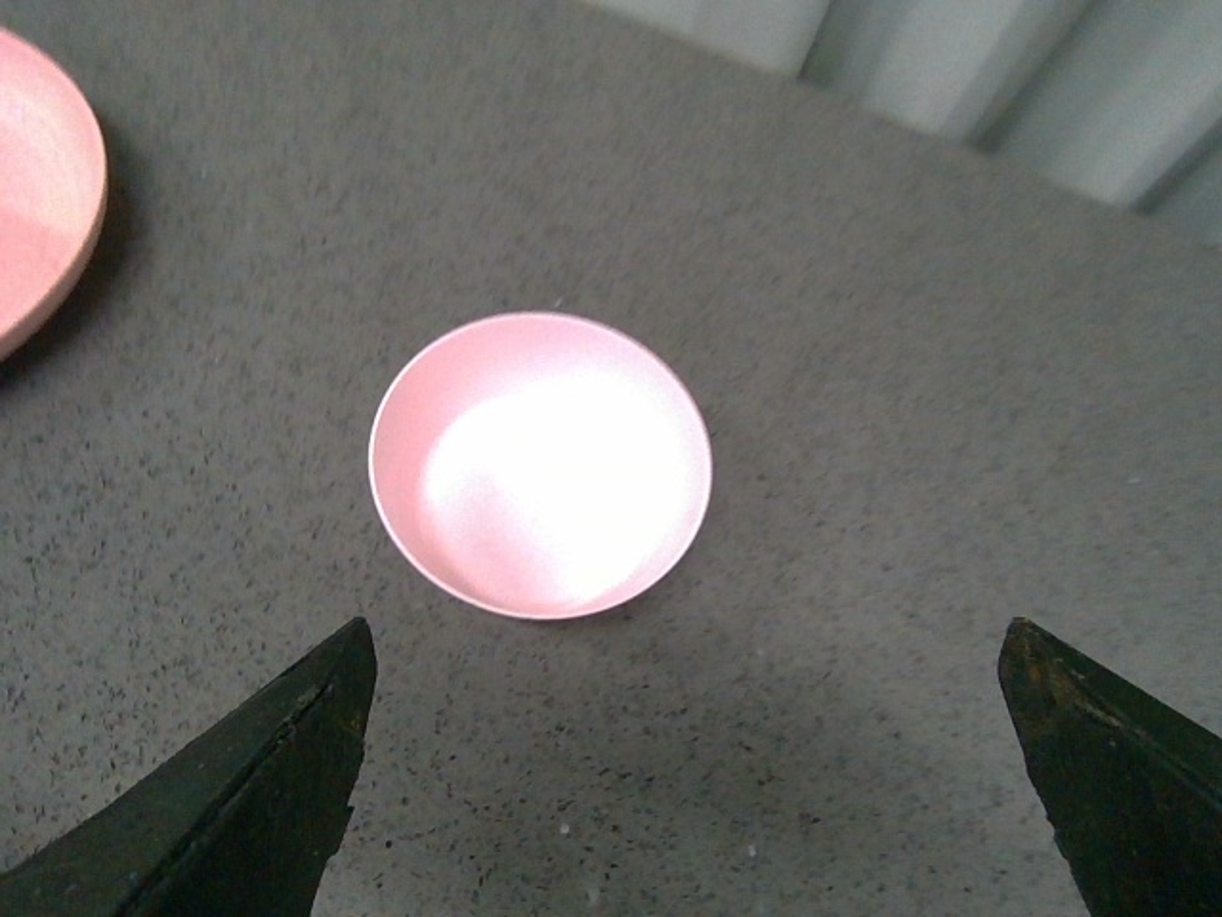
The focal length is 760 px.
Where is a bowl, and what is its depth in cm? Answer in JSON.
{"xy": [541, 457], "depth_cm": 31.7}
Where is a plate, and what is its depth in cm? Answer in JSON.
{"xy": [52, 153], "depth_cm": 33.1}
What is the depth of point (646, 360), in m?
0.298
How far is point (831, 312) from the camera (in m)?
0.380
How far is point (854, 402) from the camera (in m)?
0.357
